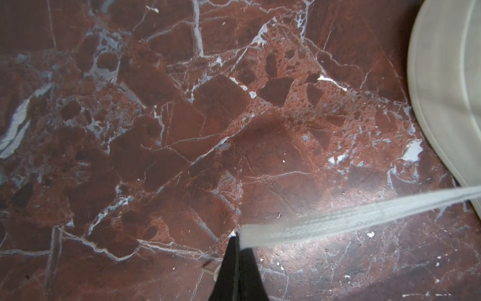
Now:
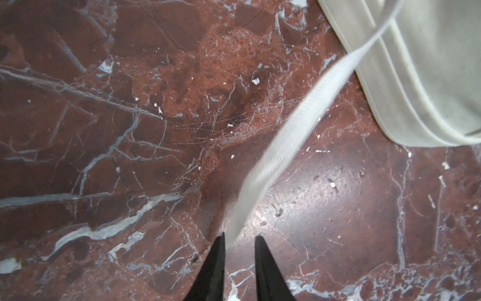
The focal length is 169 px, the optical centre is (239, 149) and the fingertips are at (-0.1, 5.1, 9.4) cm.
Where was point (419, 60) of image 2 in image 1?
out of view
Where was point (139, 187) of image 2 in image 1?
out of view
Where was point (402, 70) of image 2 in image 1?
out of view
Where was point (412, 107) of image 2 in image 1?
out of view
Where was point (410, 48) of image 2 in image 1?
out of view
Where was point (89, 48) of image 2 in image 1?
[220, 220]
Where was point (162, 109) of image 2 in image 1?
[284, 266]
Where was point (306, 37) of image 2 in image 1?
[419, 188]
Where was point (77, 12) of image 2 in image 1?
[210, 192]
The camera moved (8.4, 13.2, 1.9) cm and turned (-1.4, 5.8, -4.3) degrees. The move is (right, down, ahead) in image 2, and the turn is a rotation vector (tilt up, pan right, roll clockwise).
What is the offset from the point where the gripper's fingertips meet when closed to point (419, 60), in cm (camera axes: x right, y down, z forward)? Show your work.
Match in image 1: out of view, so can't triangulate
Depth ~ 11.0 cm
Right of the camera ~ 11.8 cm
Down from the camera ~ -5.4 cm
Offset = (right, down, depth) - fingertips = (11.8, -5.4, 11.0) - (-0.1, 5.1, 9.4) = (11.9, -10.5, 1.6) cm
Between the fingers? no
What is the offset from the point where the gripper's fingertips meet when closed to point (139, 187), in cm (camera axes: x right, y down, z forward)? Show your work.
Match in image 1: out of view, so can't triangulate
Depth ~ 14.8 cm
Right of the camera ~ -8.7 cm
Down from the camera ~ 3.1 cm
Offset = (right, down, depth) - fingertips = (-8.7, 3.1, 14.8) - (-0.1, 5.1, 9.4) = (-8.6, -2.0, 5.4) cm
Between the fingers? no
